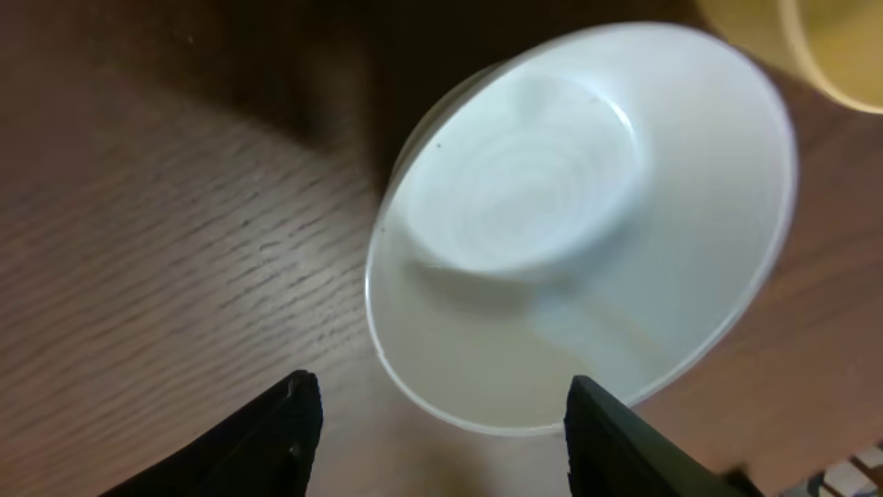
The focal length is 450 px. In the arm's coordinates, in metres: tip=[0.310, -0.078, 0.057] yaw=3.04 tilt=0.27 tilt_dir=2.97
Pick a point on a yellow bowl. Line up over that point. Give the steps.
Yellow bowl: pixel (814, 36)
Going straight down, the gripper lands at: (388, 271)
Offset right in the picture ~ 0.142 m
Offset up in the picture ~ 0.072 m
Picture right, in the arm's axes = (cos(yaw), sin(yaw)) = (cos(3.04), sin(3.04)) = (-0.995, 0.101)
Picture up, in the arm's axes = (-sin(yaw), cos(yaw)) = (-0.101, -0.995)
Move = offset right * picture right + offset up * picture up = 0.142 * (-0.995, 0.101) + 0.072 * (-0.101, -0.995) = (-0.149, -0.057) m
Target = tip + move = (0.310, -0.078) + (-0.149, -0.057) = (0.161, -0.135) m
Distance to move = sqrt((-0.149)**2 + (-0.057)**2) = 0.160 m
Lined up before moving (within 0.02 m)? 0.160 >= 0.02, so no
